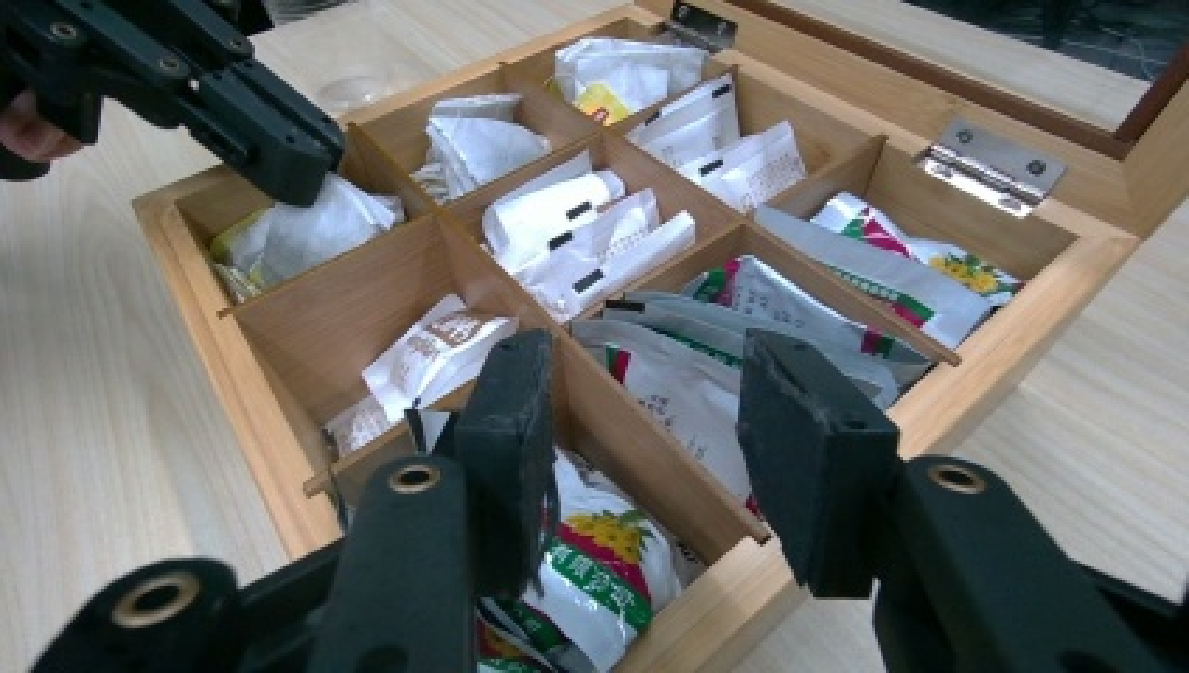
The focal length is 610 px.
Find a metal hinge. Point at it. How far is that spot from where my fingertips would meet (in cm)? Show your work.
Where the fingertips would meet: pixel (641, 371), depth ≈ 11.2 cm
Metal hinge: pixel (1002, 172), depth ≈ 19.7 cm
Forward = object depth - fingertip depth = 19.7 - 11.2 = 8.5 cm
Right of the fingertips ≈ 12.4 cm
Down from the fingertips ≈ -6.0 cm
Straight-line distance = sqrt(forward^2 + right^2 + down^2) = sqrt(8.5^2 + 12.4^2 + (-6.0)^2) = 16.2 cm
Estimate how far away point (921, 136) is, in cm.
21.2
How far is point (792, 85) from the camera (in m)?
0.237
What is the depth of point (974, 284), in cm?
18.6
